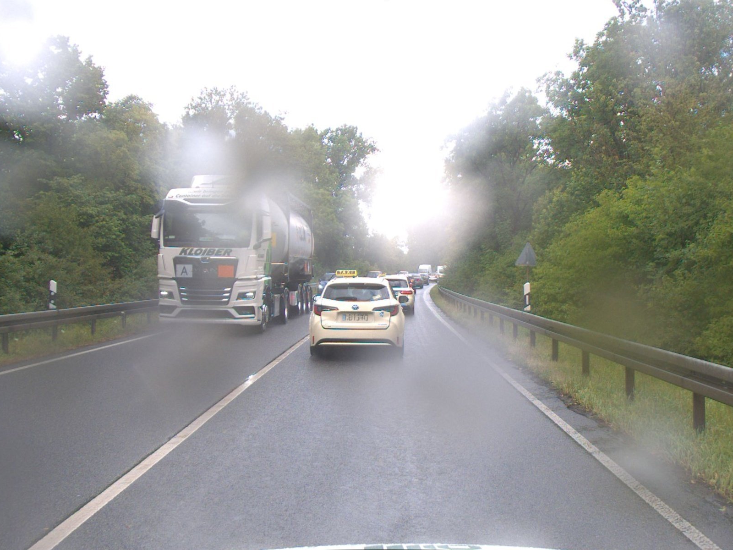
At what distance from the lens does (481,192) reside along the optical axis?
4163cm

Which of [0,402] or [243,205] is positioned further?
[243,205]

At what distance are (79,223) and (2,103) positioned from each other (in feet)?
36.4

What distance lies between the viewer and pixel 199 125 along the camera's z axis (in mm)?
45510

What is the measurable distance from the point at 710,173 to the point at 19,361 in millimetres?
13655

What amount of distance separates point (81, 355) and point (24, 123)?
52.7 feet

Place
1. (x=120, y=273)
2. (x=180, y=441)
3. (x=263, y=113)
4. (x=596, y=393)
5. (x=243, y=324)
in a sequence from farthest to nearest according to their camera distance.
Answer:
1. (x=263, y=113)
2. (x=120, y=273)
3. (x=243, y=324)
4. (x=596, y=393)
5. (x=180, y=441)

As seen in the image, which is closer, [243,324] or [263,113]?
[243,324]

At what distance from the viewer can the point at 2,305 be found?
17053mm

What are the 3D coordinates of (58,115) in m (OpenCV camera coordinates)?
(-11.40, -5.62, 27.63)

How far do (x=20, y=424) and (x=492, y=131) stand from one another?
3836 centimetres

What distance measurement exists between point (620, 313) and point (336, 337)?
302 inches

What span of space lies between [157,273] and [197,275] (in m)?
9.54

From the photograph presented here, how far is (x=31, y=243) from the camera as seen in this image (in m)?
20.4

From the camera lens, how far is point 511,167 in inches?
1755

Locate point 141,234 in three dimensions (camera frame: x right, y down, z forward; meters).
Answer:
(-9.60, -1.63, 31.82)

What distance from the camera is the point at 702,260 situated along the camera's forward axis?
1399cm

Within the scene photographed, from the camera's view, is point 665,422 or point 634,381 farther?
point 634,381

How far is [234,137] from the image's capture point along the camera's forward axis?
54221mm

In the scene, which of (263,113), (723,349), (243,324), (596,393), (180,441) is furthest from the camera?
(263,113)

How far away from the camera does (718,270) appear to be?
42.7 feet

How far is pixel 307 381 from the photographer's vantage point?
10.7 metres

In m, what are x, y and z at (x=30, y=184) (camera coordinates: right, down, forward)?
(-13.55, -3.50, 30.15)
